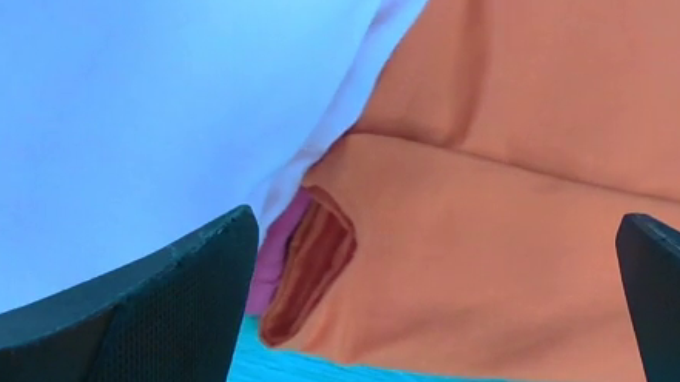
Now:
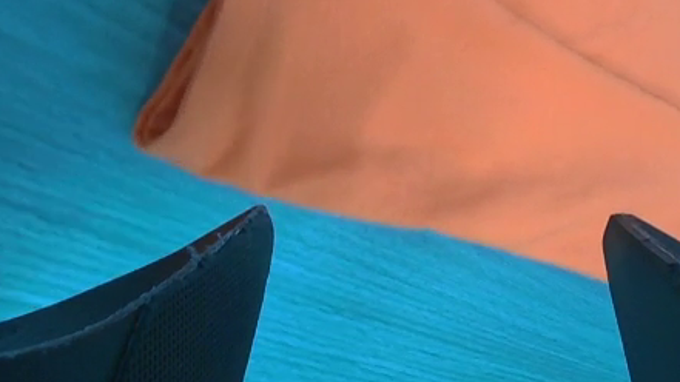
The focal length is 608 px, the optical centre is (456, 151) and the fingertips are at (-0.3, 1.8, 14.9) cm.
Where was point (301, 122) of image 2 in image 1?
[374, 302]
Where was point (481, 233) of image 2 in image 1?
[555, 373]
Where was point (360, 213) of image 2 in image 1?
[433, 368]
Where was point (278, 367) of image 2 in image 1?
out of view
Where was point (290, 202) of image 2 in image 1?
[371, 365]
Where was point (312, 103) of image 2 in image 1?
[381, 287]
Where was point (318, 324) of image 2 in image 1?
out of view
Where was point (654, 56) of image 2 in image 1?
out of view
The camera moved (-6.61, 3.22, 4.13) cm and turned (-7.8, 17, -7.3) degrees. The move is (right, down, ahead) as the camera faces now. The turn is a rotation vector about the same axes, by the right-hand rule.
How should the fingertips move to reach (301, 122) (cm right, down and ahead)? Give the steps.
In image 1: (374, 302)
Lens distortion: small
Corrected for the turn = (374, 302) rotated by (7.8, -17, 7.3) degrees = (166, 202)
Parallax in x = 166 - 301 = -135 px
Pixels from centre = 166 - 456 = -290 px
Depth = (focal length * move right - pixels from centre * move ahead) / parallax = (608 * (-6.61) - (-290) * 4.13) / (-135) = (-4018.88 - (-1197.7)) / (-135) = -2821.18 / (-135) = 20.9 cm
Right of the camera = (x - centre x) * depth / focal length = (301 - 456) * 20.9 / 608 = -5.3 cm
Down from the camera = (y - centre y) * depth / focal length = (122 - 151) * 20.9 / 608 = -1.0 cm
Offset = (right, down, depth) - fingertips = (-5.3, -1.0, 20.9) - (-0.3, 1.8, 14.9) = (-5.0, -2.8, 6.0) cm
If I closed now, would that point be between the fingertips? no
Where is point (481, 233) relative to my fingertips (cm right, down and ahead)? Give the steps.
In image 1: (555, 373)
Lens distortion: small
Corrected for the turn = (555, 373) rotated by (7.8, -17, 7.3) degrees = (350, 282)
Parallax in x = 350 - 481 = -131 px
Pixels from centre = 350 - 456 = -106 px
Depth = (focal length * move right - pixels from centre * move ahead) / parallax = (608 * (-6.61) - (-106) * 4.13) / (-131) = (-4018.88 - (-437.78)) / (-131) = -3581.1 / (-131) = 27.3 cm
Right of the camera = (x - centre x) * depth / focal length = (481 - 456) * 27.3 / 608 = 1.1 cm
Down from the camera = (y - centre y) * depth / focal length = (233 - 151) * 27.3 / 608 = 3.7 cm
Offset = (right, down, depth) - fingertips = (1.1, 3.7, 27.3) - (-0.3, 1.8, 14.9) = (1.4, 1.9, 12.4) cm
If I closed now, would that point be between the fingertips? no
